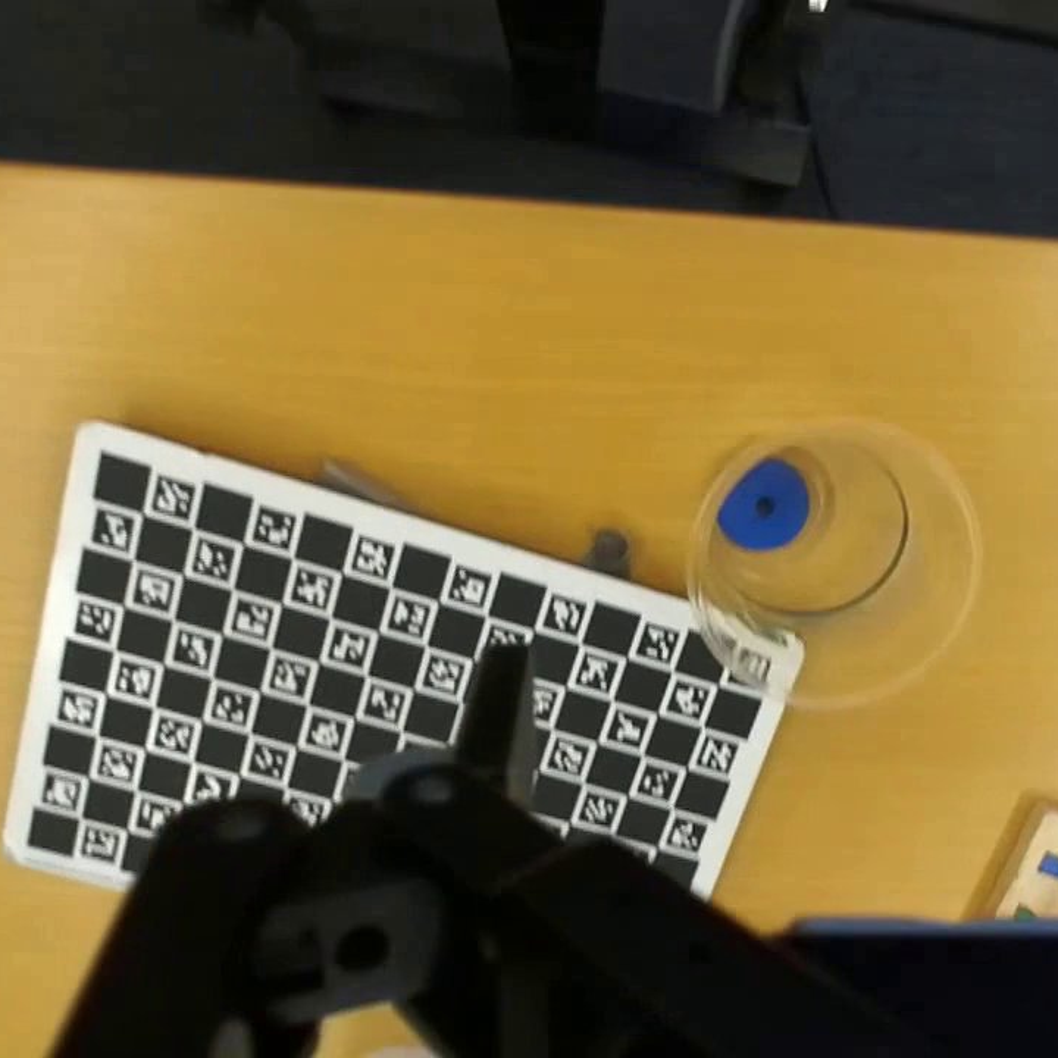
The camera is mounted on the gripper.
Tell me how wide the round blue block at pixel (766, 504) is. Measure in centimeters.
Around 3.9 centimeters.

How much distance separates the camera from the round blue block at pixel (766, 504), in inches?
Around 17.3 inches.

